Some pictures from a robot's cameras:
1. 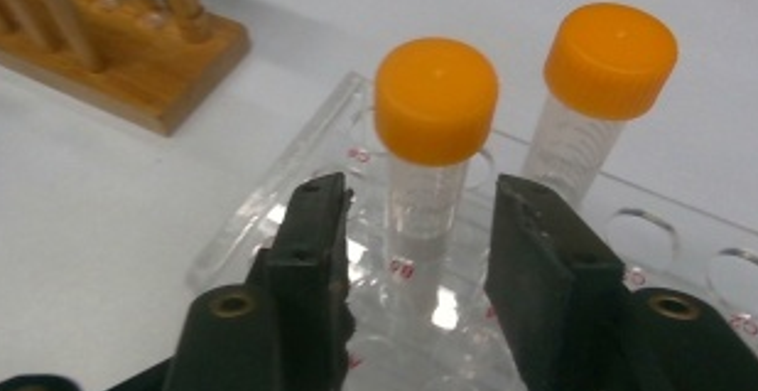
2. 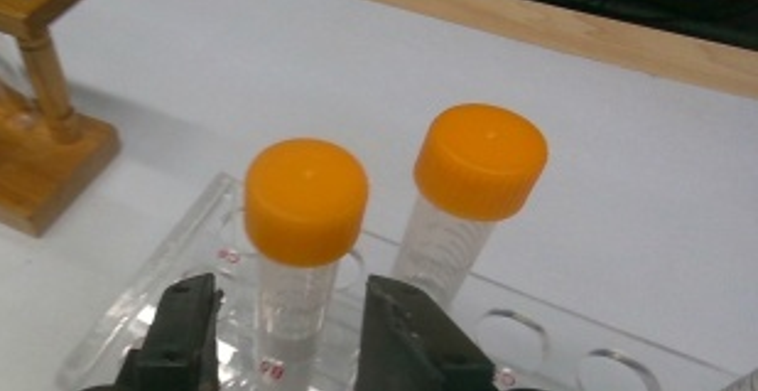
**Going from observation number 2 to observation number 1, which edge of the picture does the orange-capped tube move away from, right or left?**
Left.

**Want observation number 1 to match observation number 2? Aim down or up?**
Up.

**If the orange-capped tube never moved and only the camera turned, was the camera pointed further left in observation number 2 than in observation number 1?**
No.

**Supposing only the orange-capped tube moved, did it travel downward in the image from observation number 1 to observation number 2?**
Yes.

